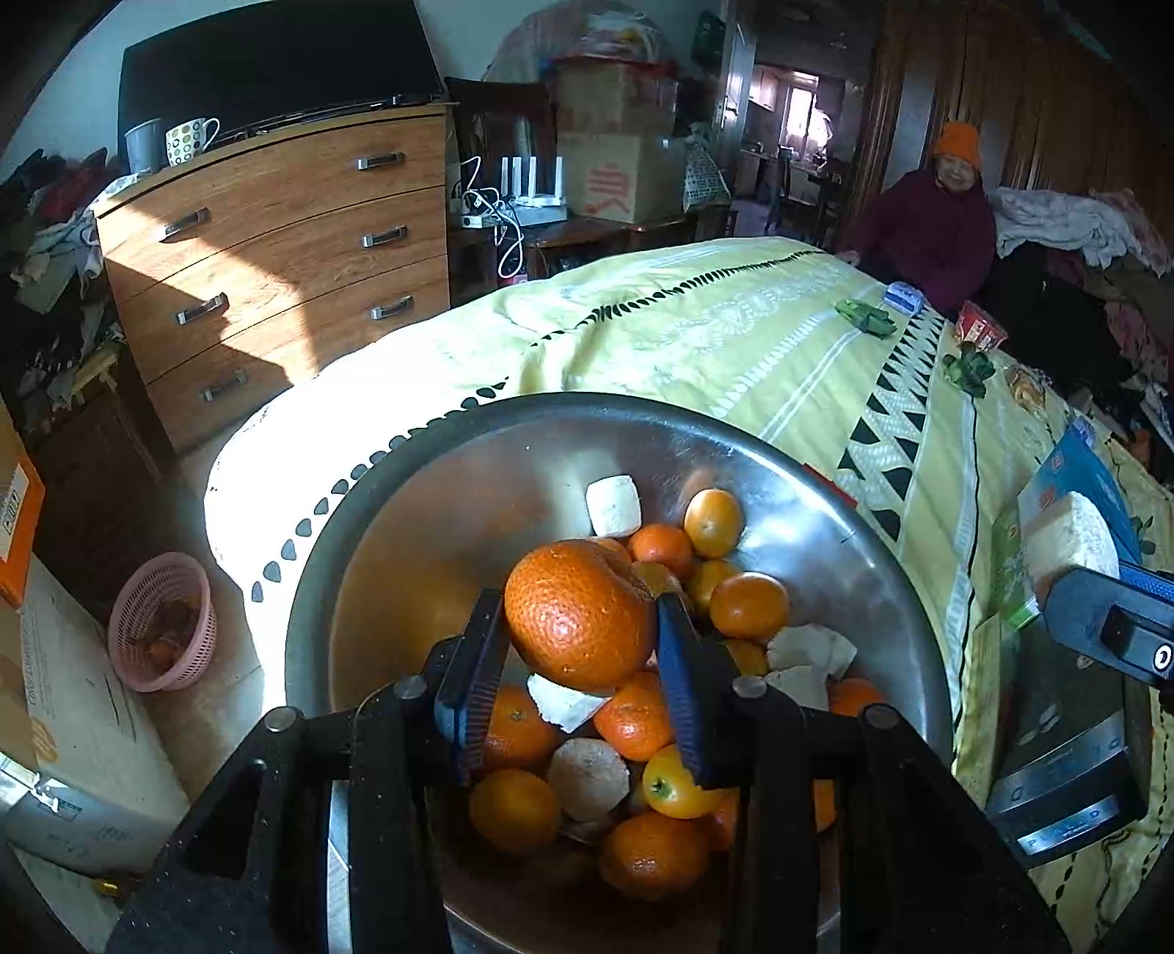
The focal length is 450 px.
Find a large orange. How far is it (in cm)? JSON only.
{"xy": [579, 613], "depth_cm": 9.5}
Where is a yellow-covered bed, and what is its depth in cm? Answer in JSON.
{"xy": [734, 330], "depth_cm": 51.1}
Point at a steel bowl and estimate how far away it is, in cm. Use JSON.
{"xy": [843, 529], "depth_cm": 22.9}
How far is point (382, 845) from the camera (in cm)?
4.0
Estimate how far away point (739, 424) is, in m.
0.380
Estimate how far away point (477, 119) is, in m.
1.047
